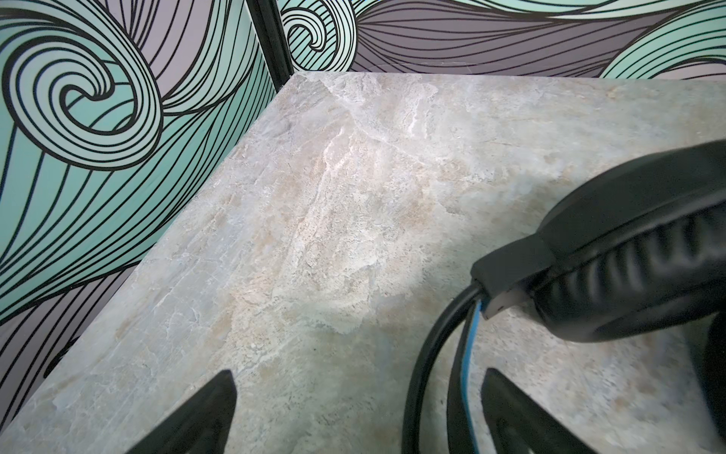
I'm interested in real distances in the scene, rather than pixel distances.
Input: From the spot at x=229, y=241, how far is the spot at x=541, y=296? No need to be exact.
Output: 9 inches
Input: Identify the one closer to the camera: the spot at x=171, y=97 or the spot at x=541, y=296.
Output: the spot at x=541, y=296
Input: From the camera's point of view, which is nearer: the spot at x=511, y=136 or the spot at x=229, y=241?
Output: the spot at x=229, y=241
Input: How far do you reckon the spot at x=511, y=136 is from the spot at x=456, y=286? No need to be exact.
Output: 7 inches
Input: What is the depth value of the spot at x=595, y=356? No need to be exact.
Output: 6 inches
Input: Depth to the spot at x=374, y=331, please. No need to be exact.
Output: 7 inches
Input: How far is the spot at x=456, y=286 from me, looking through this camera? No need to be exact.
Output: 7 inches
